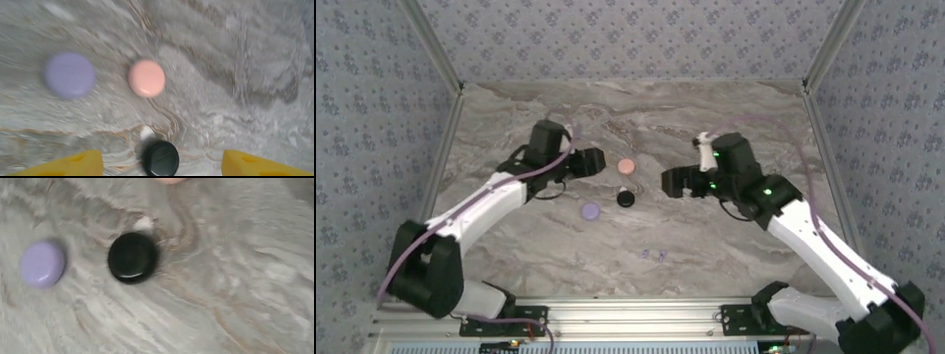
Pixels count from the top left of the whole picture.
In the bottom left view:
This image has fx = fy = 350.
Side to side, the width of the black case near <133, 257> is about 1.9 inches.
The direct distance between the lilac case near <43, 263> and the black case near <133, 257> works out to 3.9 inches.
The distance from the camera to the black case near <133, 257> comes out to 12.6 inches.
